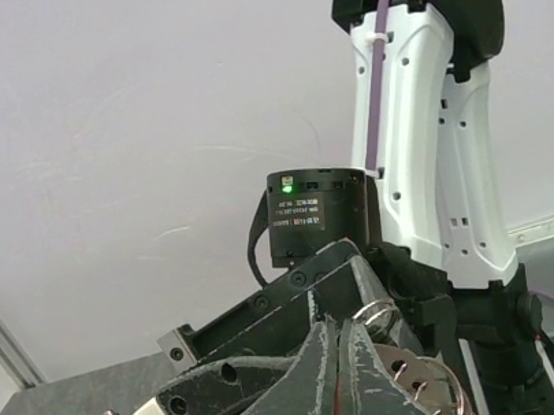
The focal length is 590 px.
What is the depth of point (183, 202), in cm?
86.7
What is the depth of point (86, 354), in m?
1.002
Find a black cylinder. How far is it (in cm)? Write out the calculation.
Pixel: (315, 196)
Opposite edges: (268, 219), (366, 214)
Size in the image = √((366 - 268)² + (219 - 214)²) = 98 px
Actual size ≈ 5.3 cm
Distance from the camera = focal length × actual size / size in the image = 590 × 5.3 / 98 = 31.9 cm
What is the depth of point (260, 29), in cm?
75.1
